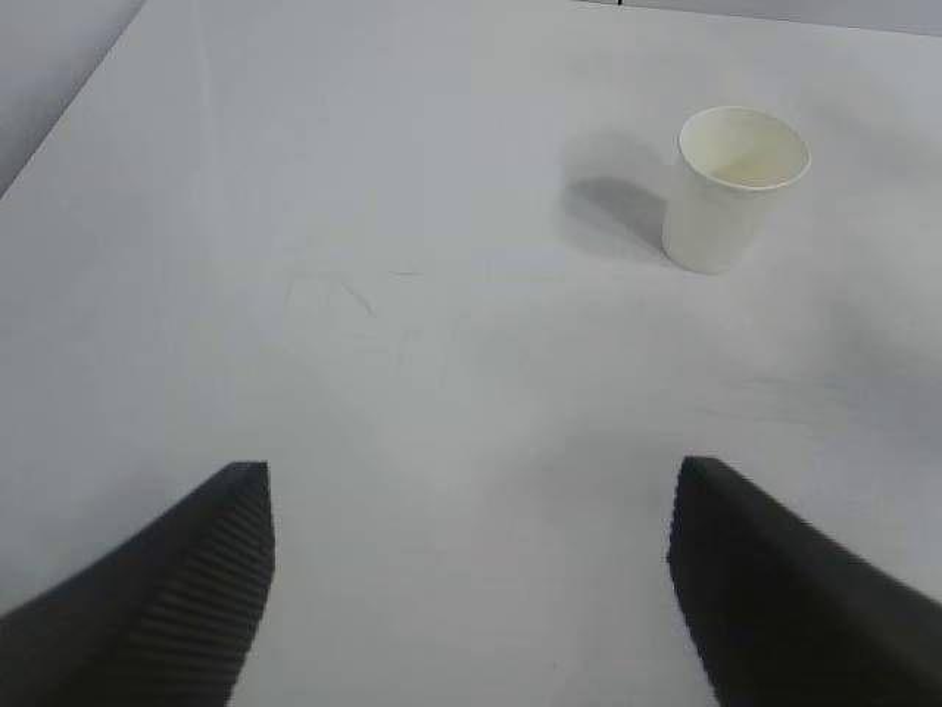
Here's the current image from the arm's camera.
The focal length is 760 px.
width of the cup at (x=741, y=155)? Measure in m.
About 0.062 meters, judging by the image.
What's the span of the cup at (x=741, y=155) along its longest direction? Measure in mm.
around 98 millimeters
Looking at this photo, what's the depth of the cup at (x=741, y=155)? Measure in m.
It's roughly 0.465 meters from the lens.
